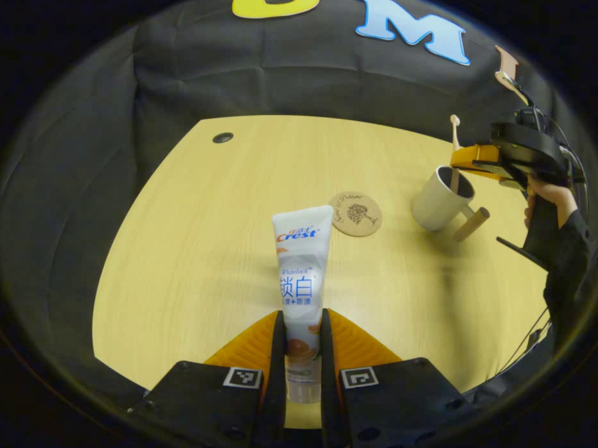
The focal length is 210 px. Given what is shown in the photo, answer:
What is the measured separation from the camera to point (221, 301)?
0.294 meters

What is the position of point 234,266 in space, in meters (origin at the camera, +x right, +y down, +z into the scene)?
(-0.111, 0.082, 0.331)

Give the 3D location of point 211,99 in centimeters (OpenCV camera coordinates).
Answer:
(-33.8, -54.8, 60.2)

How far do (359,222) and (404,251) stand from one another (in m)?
0.111

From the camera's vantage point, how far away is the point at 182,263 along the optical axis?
330 mm

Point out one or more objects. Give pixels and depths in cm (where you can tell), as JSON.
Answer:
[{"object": "toothpaste", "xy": [301, 276], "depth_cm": 11.6}, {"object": "coaster", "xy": [355, 214], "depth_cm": 39.9}, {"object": "toothbrush", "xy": [455, 135]}, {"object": "pale wooden desk", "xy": [200, 250], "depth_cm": 34.6}, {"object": "cup", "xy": [441, 200]}]

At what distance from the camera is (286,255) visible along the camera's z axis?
123 millimetres

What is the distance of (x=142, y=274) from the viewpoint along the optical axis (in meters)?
0.312

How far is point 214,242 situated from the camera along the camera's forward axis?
35.7 cm

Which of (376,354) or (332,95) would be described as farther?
(332,95)

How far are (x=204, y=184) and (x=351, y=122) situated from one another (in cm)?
51.2

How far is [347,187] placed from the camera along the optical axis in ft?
1.447

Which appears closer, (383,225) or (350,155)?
(383,225)

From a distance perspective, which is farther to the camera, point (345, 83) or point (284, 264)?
point (345, 83)

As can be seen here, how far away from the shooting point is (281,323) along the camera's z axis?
0.118 meters

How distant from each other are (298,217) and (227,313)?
250 mm

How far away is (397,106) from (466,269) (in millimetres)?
610

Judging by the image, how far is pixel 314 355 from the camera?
0.108 m
